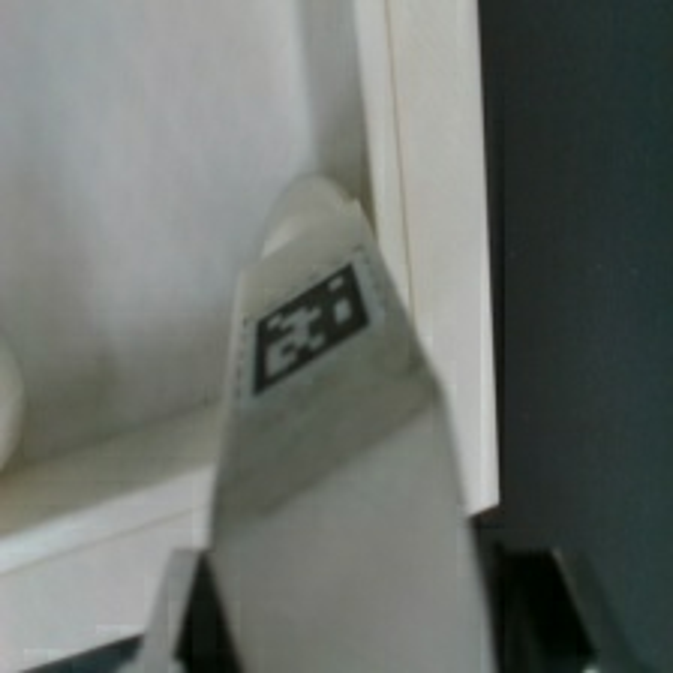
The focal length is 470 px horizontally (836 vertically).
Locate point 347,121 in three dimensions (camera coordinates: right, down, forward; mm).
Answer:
(2, -36, 145)

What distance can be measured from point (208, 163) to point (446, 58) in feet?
0.240

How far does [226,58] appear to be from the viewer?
140 millimetres

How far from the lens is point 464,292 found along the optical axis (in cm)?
13.1

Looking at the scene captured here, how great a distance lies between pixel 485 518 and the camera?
18.1cm

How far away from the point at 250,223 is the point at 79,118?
5.2 centimetres

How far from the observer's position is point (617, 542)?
186 mm

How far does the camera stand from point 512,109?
0.149 metres

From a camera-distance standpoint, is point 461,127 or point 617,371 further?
point 617,371

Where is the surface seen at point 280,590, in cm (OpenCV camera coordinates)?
(-0.9, 2.1, 6.8)

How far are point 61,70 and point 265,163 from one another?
0.198 feet

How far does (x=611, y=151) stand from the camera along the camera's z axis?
15.3 cm

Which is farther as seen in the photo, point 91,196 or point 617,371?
point 617,371

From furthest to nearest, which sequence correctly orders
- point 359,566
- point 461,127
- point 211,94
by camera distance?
point 211,94 > point 461,127 > point 359,566

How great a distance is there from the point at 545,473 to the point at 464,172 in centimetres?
8.8

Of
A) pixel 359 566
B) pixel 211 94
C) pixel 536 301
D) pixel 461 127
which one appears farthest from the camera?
pixel 536 301

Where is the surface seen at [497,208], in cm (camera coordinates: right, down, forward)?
(5.1, -2.3, 15.6)

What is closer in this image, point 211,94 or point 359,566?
point 359,566

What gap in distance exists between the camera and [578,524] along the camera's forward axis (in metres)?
0.183

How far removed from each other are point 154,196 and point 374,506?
0.358 ft

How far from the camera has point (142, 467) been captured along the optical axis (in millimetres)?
147

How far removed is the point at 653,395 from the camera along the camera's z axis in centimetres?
17.3
